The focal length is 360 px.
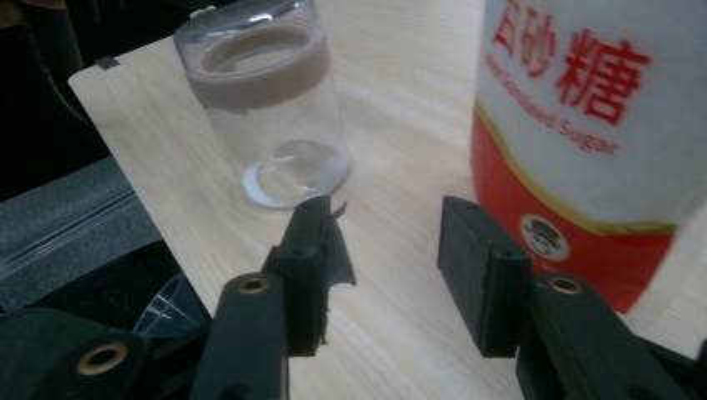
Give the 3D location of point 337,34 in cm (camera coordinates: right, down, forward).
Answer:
(-1.6, -19.4, 41.8)

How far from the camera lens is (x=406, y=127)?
10.98 inches

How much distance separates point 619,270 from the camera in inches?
5.35

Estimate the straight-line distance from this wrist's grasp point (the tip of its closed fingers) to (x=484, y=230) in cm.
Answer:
3.7

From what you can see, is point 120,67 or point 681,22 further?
point 120,67

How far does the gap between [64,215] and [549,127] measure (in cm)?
139.9

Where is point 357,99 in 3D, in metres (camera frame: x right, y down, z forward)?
(0.005, -0.090, 0.319)

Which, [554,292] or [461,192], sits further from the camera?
[461,192]

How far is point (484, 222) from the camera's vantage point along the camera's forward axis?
0.09 meters

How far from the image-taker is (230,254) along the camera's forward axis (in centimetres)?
22.1

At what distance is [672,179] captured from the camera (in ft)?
0.34

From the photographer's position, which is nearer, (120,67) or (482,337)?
(482,337)

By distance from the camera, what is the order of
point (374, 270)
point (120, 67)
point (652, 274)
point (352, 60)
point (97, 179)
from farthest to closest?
point (97, 179), point (120, 67), point (352, 60), point (374, 270), point (652, 274)

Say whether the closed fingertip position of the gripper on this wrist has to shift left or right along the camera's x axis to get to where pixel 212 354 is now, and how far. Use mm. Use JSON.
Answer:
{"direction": "left", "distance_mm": 30}

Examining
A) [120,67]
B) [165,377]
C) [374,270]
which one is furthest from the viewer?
[120,67]

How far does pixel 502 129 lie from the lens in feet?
0.49

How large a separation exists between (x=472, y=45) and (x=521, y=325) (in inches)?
13.20

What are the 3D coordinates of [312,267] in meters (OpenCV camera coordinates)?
(-0.008, 0.014, 0.075)

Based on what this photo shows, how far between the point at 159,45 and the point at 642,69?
21.72 inches

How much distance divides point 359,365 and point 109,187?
1.30m

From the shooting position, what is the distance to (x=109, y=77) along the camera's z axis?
445mm

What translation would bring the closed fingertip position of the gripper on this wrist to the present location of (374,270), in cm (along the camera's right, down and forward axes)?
(0.3, 2.9, 8.4)

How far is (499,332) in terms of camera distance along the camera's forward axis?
0.07m

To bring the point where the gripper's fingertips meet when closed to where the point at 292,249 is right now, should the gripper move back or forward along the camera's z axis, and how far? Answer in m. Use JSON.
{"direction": "back", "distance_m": 0.034}

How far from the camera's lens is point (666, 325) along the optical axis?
0.513 ft

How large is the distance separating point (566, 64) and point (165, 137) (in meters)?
0.32
